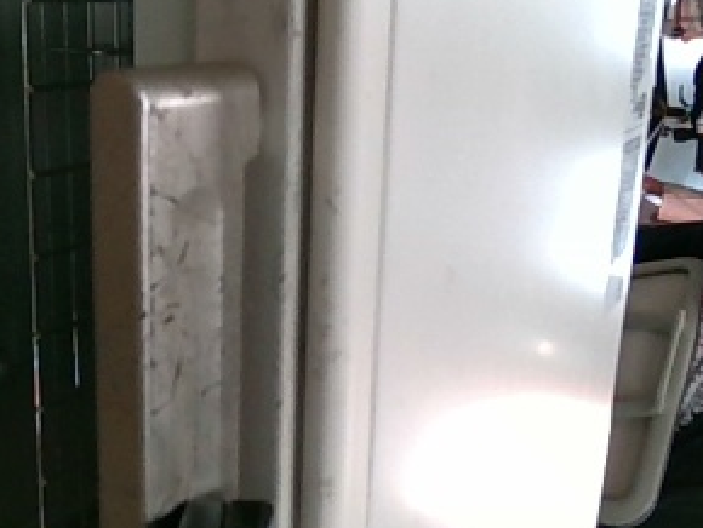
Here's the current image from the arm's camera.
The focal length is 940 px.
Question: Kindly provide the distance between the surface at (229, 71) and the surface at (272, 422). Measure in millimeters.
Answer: Around 61 mm.

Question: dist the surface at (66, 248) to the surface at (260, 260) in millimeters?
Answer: Around 184 mm.

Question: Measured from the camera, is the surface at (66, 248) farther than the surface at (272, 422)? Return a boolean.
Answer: True

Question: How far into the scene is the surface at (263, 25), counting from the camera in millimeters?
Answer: Around 149 mm.

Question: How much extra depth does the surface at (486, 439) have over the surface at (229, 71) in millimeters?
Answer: Around 82 mm.

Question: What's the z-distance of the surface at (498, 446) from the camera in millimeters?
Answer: Around 240 mm.

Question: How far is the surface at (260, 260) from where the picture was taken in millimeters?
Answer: Around 156 mm.

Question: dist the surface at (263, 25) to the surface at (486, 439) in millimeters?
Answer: Around 125 mm.

